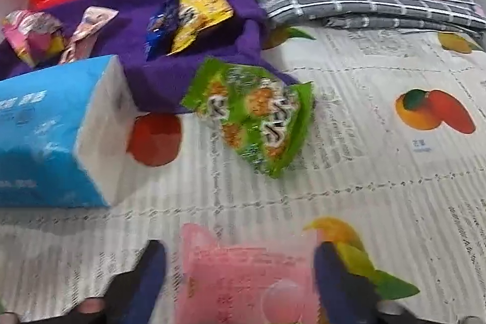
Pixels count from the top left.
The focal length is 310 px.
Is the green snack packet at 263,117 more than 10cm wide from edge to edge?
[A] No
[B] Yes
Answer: [A]
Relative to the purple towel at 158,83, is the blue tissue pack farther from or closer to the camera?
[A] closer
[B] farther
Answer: [A]
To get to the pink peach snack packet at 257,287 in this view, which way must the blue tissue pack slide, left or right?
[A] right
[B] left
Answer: [A]
